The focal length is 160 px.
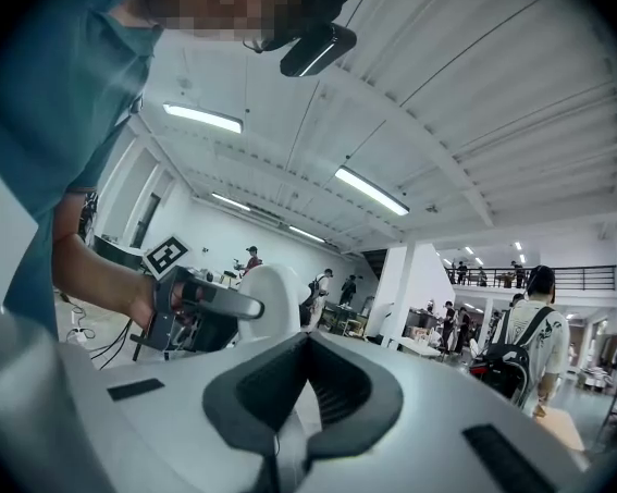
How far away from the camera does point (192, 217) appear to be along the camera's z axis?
453.2 cm

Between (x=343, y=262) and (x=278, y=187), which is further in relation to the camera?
(x=343, y=262)

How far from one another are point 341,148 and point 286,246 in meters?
3.351

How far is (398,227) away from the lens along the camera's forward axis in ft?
10.541

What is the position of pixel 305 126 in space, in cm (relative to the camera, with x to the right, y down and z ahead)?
(-4.3, -139.7, 169.8)

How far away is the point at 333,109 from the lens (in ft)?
4.501

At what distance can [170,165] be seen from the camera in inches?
126.93

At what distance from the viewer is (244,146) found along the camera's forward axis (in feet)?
7.688

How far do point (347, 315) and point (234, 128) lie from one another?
4.096 metres

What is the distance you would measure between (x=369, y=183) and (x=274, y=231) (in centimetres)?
342.6

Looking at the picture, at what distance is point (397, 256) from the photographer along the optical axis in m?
3.748

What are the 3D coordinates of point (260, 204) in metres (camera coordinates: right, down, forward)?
(-1.277, -1.141, 4.263)

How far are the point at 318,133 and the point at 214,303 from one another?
82.94 inches

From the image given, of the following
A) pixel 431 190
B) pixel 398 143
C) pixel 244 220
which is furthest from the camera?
pixel 244 220

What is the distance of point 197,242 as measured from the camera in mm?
4521

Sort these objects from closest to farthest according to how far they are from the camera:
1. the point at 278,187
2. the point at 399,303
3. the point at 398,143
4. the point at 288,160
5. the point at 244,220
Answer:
the point at 398,143 < the point at 288,160 < the point at 399,303 < the point at 278,187 < the point at 244,220

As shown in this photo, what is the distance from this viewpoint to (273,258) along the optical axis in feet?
15.629

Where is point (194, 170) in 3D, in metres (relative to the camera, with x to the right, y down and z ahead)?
(-2.960, -2.009, 3.615)

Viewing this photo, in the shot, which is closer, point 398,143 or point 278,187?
point 398,143

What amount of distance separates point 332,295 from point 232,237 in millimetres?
3482

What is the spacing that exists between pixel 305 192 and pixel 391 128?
1.895 m

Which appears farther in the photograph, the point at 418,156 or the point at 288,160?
the point at 288,160

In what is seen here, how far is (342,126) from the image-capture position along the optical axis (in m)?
1.545
